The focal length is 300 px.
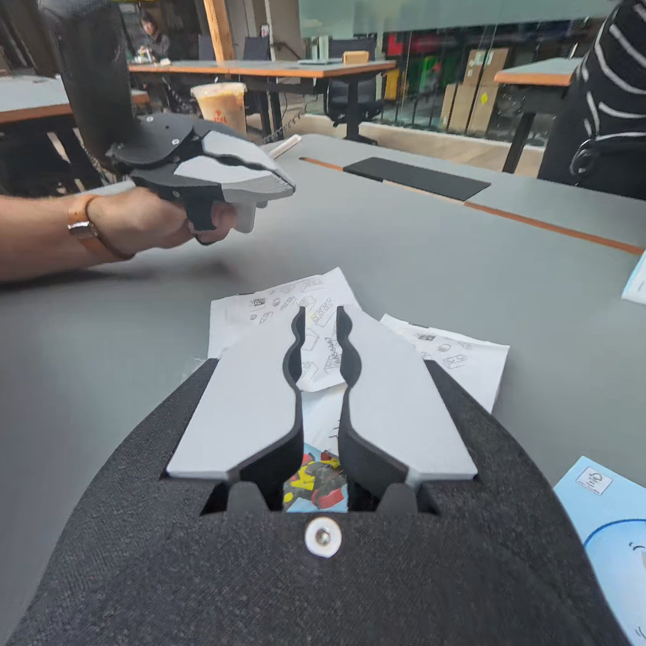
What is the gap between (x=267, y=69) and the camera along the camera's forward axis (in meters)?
2.319

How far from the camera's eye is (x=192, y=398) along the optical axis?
7.9cm

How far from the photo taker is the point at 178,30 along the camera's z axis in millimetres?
5137

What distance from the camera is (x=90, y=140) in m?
0.245

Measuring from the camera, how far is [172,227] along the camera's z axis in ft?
0.933

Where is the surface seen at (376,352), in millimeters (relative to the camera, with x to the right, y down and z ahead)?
(18, 10, 97)

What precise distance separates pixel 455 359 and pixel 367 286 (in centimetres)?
13.0

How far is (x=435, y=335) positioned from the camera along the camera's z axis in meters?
0.239

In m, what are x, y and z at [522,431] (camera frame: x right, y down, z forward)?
(0.127, 0.069, 0.187)

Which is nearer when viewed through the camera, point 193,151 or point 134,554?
point 134,554

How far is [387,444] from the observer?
0.222 feet

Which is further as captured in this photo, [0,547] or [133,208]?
[133,208]

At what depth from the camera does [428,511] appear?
0.197 feet

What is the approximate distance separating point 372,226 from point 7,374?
0.402m

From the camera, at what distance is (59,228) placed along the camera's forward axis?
28.8 cm

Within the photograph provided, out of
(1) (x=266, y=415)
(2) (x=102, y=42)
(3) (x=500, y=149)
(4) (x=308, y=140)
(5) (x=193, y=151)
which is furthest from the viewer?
(3) (x=500, y=149)

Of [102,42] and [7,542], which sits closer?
[7,542]

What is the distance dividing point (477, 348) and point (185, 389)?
19.9 centimetres

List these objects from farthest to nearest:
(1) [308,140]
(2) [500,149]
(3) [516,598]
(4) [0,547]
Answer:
(2) [500,149] > (1) [308,140] > (4) [0,547] > (3) [516,598]

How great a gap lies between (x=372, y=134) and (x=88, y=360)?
4.436m

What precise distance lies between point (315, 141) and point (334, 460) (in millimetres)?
790

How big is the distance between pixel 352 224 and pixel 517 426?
0.311m

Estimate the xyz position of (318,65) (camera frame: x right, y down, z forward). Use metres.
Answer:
(-0.028, -1.911, 2.266)
